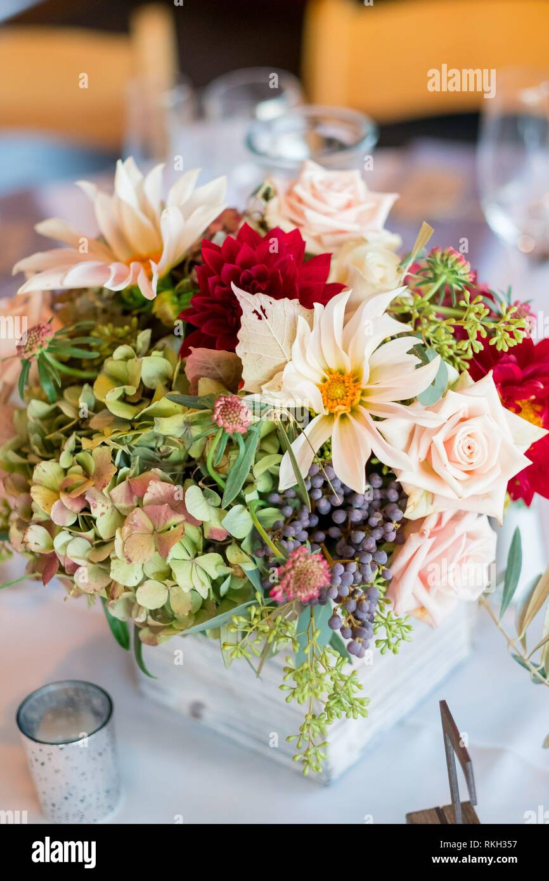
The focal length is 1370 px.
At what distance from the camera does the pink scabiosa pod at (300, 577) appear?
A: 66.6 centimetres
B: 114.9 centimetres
A
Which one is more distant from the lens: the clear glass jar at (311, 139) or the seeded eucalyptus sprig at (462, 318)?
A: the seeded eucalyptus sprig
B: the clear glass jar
B
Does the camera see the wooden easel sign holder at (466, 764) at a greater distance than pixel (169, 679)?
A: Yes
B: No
B
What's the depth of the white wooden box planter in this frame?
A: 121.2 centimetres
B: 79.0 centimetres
B
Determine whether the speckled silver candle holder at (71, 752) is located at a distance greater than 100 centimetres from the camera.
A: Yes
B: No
B
